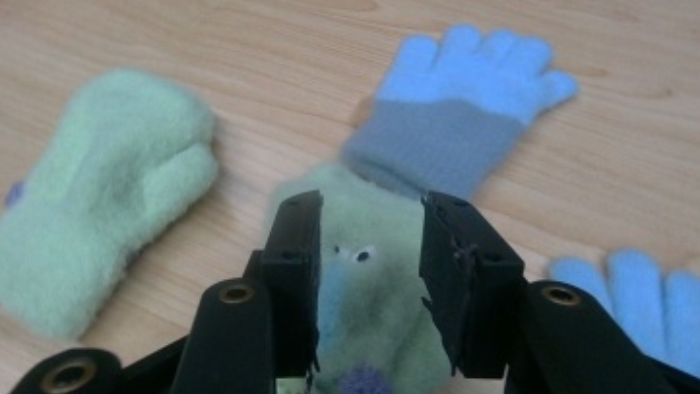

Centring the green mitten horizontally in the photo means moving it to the right.
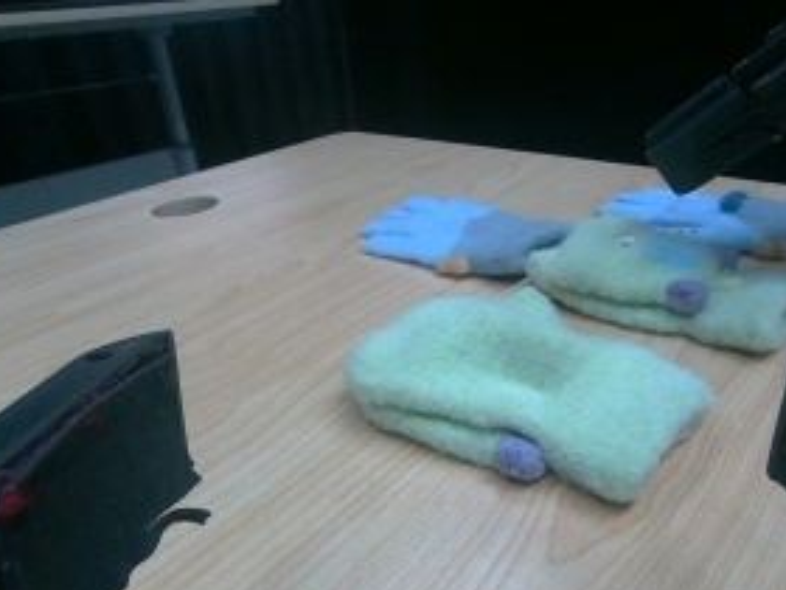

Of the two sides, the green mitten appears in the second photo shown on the right.
